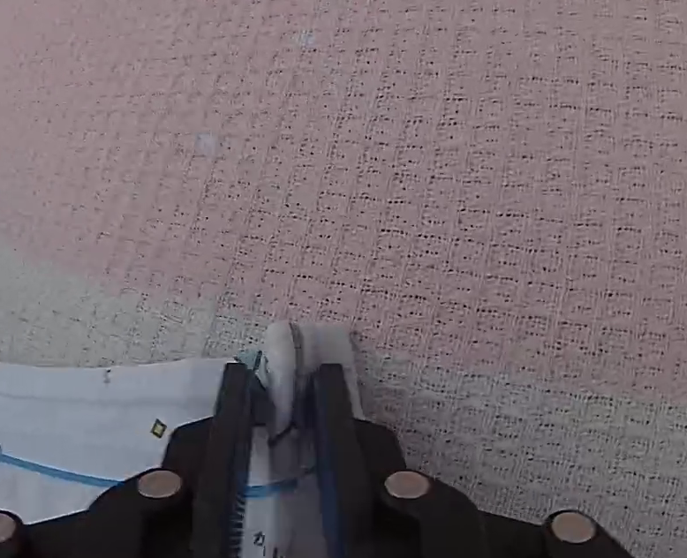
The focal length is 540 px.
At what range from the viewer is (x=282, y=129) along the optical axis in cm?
15.0

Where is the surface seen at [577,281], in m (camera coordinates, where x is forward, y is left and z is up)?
(0.114, -0.052, -0.001)

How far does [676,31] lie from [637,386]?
0.094 metres

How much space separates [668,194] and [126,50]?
0.188 metres

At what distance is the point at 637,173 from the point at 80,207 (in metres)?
0.169

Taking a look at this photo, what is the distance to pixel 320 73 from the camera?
0.151 metres

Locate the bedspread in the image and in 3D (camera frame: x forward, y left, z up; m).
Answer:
(546, 197), at (0.121, -0.048, 0.019)

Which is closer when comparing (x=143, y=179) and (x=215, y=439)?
(x=215, y=439)

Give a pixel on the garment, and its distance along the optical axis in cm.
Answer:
(69, 444), 14.8 cm

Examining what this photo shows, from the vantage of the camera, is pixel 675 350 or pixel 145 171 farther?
pixel 145 171

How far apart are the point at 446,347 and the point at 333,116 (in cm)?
7.0

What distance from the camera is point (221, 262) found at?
5.70 inches

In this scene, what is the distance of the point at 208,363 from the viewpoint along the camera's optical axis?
13.8cm

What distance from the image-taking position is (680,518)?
9.3cm

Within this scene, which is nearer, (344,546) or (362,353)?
(344,546)

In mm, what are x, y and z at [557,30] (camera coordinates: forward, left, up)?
(130, -60, 66)

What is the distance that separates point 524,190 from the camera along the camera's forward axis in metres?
0.123

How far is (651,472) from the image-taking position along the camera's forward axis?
9.8 centimetres

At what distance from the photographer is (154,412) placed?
141 millimetres
